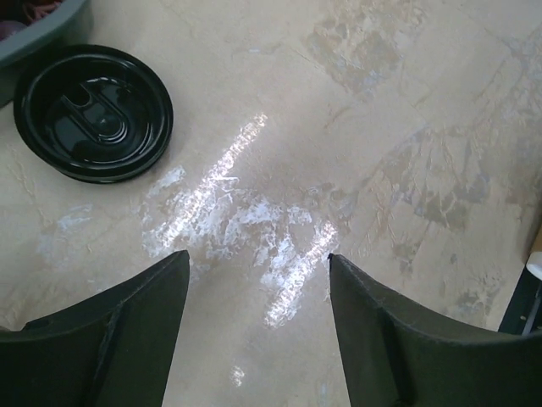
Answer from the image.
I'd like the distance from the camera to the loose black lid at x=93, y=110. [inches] 8.7
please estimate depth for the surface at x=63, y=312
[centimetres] 8.2
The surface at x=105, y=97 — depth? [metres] 0.223
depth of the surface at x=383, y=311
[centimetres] 8.3
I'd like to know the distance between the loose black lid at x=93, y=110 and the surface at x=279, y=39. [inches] 6.5
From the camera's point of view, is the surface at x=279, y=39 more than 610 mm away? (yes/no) no
